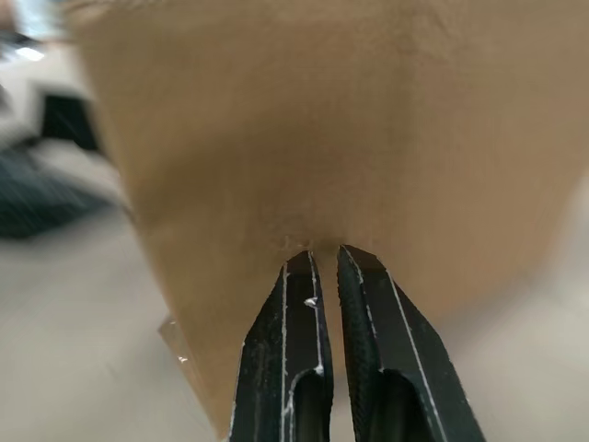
### Give me the range from the camera to the surface at 261,257. In inches, please.
3.8

### Report the depth value at the surface at 283,251. In inches, please.
3.8

### More than 5 inches between the camera and the surface at 389,151?
no

### From the camera's point of view, is the surface at 396,226 or the surface at 307,131 farther away?
surface at 396,226

### What's the range from the camera to the surface at 300,250, in inches?
3.8

### I'm wondering how far the surface at 261,257 is from the surface at 396,226. In inches, please.
1.7

